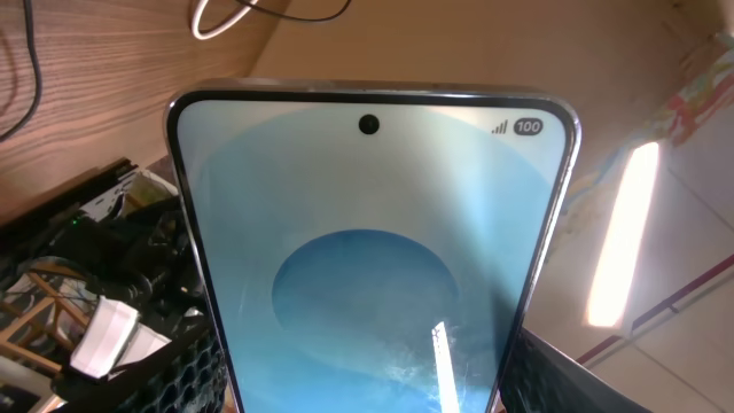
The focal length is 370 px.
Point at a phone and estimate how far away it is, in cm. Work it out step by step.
Pixel: (373, 191)
Opposite edges: (194, 246), (546, 246)
Apparent size = 546 - 194 = 352 px
Physical size ≈ 7.3 cm
Depth = focal length · physical size / apparent size = 370 · 7.3 / 352 = 7.7 cm
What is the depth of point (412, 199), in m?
0.07
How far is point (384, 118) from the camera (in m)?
0.07
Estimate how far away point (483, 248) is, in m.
0.08
